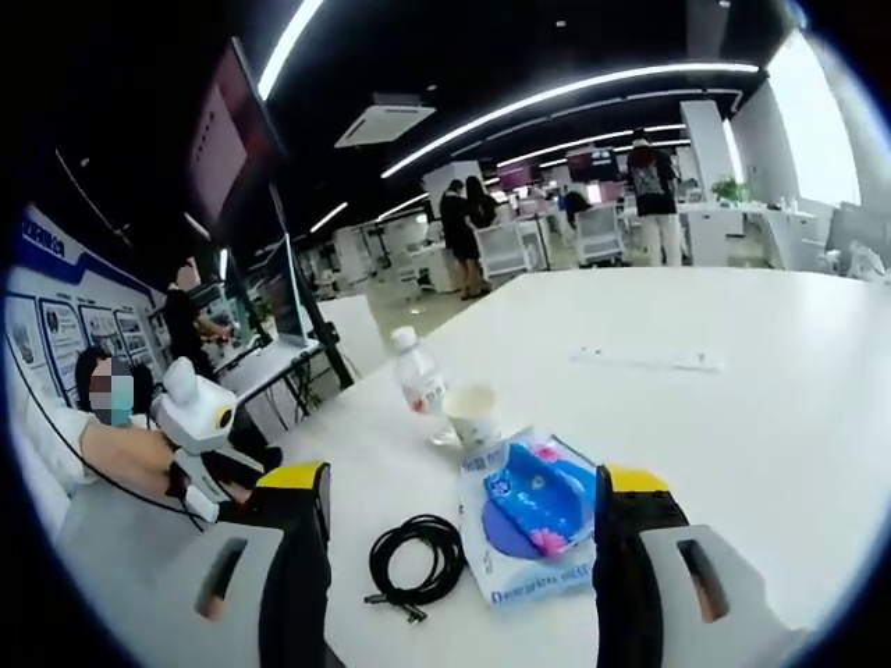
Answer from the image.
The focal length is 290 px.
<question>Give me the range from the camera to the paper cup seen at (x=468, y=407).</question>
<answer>The paper cup seen at (x=468, y=407) sits about 35.8 centimetres away.</answer>
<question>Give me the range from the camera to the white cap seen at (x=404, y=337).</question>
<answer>The white cap seen at (x=404, y=337) sits about 37.2 centimetres away.</answer>
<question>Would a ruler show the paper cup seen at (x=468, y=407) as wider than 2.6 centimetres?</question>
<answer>yes</answer>
